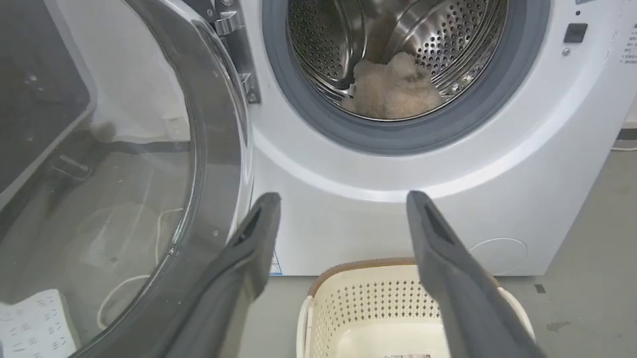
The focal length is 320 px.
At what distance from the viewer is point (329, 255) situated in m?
0.617

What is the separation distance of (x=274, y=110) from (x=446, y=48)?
43.3 cm

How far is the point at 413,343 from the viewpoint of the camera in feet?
1.808

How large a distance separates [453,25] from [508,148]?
1.140 ft

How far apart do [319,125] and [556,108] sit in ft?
1.077

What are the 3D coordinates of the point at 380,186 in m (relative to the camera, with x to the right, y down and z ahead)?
(0.101, 0.013, 0.519)

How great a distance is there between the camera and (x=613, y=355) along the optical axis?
48.7cm

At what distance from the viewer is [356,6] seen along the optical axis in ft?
2.307

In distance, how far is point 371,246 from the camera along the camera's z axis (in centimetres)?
58.8

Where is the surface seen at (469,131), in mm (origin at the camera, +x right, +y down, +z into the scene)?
(218, -68, 445)

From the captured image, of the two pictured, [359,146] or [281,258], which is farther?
[281,258]

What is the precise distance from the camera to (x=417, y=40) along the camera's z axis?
70.5cm

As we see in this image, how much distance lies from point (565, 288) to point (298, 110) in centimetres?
63.4

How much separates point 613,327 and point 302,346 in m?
0.575

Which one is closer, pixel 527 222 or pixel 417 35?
pixel 527 222

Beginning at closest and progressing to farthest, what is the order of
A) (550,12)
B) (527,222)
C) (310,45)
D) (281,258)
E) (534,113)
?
(550,12) < (534,113) < (527,222) < (281,258) < (310,45)

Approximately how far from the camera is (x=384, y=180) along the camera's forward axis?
1.683ft

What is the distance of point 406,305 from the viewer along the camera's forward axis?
571mm

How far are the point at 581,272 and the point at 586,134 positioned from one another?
1.275 feet

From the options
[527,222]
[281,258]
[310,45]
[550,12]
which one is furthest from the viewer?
[310,45]

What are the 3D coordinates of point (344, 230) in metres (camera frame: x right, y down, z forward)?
(0.046, 0.094, 0.572)

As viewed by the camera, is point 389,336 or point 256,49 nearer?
point 256,49

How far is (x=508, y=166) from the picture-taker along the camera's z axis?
452mm
